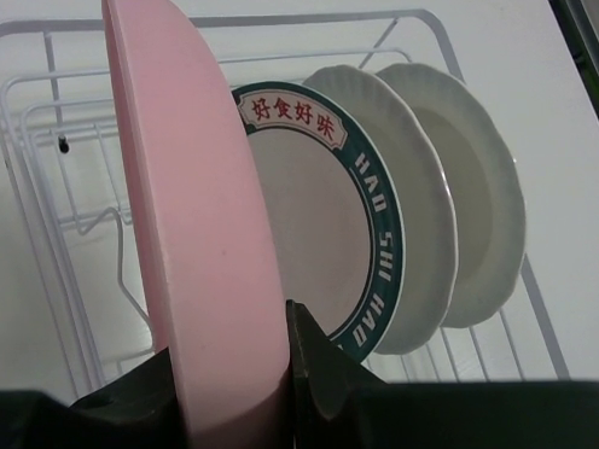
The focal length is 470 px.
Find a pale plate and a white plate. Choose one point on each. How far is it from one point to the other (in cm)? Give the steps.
Pale plate: at (330, 196), depth ≈ 25.6 cm
White plate: at (477, 162), depth ≈ 25.9 cm
Difference across the image ≈ 8.4 cm
Depth difference = 25.9 - 25.6 = 0.3 cm
Straight-line distance = sqrt(difference across the image^2 + depth difference^2) = sqrt(8.4^2 + 0.3^2) = 8.4 cm
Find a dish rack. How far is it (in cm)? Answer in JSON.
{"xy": [73, 139], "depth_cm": 34.0}
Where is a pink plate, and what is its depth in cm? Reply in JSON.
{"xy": [204, 240], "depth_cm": 8.4}
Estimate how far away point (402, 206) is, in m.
0.244
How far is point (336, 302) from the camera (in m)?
0.264
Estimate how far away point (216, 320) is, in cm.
8.2
